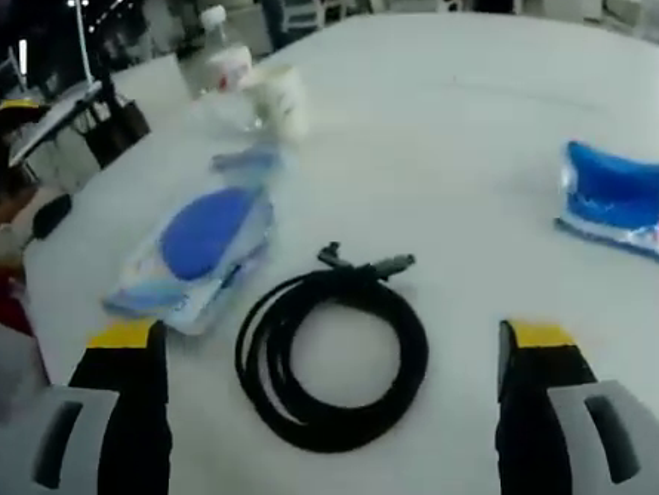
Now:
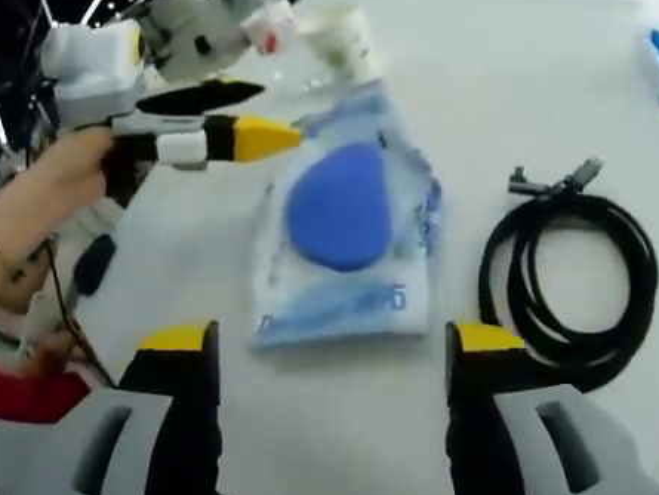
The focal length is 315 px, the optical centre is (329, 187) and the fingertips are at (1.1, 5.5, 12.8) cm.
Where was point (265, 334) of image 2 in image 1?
[115, 297]
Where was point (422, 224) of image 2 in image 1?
[235, 264]
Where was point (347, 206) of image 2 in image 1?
[204, 233]
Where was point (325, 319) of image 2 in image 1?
[145, 301]
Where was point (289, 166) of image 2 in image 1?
[193, 189]
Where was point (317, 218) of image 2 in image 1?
[184, 235]
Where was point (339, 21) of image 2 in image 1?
[269, 81]
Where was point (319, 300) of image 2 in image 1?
[152, 289]
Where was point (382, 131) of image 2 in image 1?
[263, 184]
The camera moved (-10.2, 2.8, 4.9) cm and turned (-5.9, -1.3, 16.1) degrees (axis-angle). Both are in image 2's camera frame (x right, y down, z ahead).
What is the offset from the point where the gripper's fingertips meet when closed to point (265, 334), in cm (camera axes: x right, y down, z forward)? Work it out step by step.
Match in image 1: (115, 297)
Lens distortion: too large to triangulate
Depth ~ 16.0 cm
Right of the camera ~ -3.6 cm
Down from the camera ~ 8.2 cm
Offset = (right, down, depth) - fingertips = (-3.6, 8.2, 16.0) - (1.1, 5.5, 12.8) = (-4.7, 2.7, 3.2) cm
Between the fingers? no
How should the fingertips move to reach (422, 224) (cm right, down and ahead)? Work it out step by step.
Match in image 1: (235, 264)
Lens distortion: small
With the camera's turn undone = (235, 264) rotated by (5.9, 1.3, -16.1) degrees = (265, 252)
Shift in x = 265 - 422 = -157 px
Pixels from centre = 265 - 329 = -64 px
Depth = (focal length * move right - pixels from centre * move ahead) / shift = (315 * (-10.2) - (-64) * 4.9) / (-157) = (-3213 - (-313.6)) / (-157) = -2899.4 / (-157) = 18.5 cm
Right of the camera ~ 5.7 cm
Down from the camera ~ 2.2 cm
Offset = (right, down, depth) - fingertips = (5.7, 2.2, 18.5) - (1.1, 5.5, 12.8) = (4.6, -3.3, 5.7) cm
Between the fingers? no
